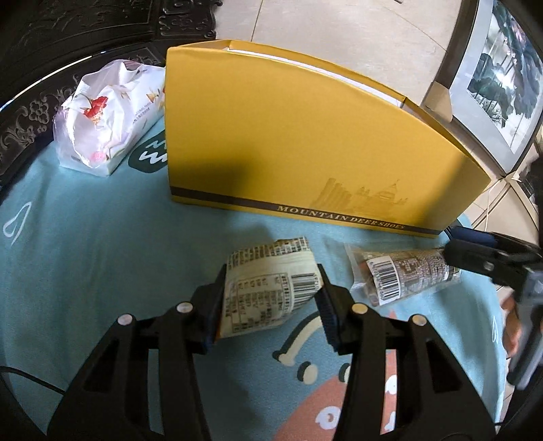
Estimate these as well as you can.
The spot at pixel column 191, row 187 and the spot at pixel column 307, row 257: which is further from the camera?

The spot at pixel column 191, row 187

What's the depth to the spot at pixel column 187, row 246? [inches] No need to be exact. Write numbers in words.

Six inches

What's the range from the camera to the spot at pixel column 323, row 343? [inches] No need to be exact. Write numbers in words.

Five inches

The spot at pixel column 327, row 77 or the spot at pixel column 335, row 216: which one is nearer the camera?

The spot at pixel column 327, row 77

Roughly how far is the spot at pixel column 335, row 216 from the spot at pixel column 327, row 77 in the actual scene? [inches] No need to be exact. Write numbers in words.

Five inches

